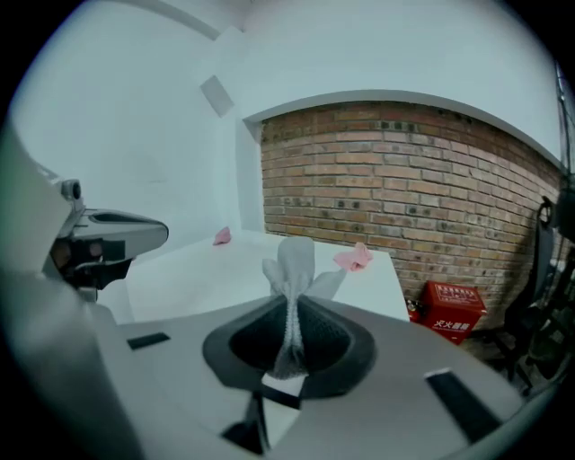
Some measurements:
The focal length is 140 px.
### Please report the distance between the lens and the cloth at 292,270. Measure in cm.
It's about 12.5 centimetres away.

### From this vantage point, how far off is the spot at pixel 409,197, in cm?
About 52.9 centimetres.

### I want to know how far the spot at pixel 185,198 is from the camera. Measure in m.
About 0.581 metres.

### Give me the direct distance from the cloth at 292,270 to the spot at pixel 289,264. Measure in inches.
Straight line: 0.3 inches.

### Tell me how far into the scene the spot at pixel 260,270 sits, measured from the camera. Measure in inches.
About 14.7 inches from the camera.

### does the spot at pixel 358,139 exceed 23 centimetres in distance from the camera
yes

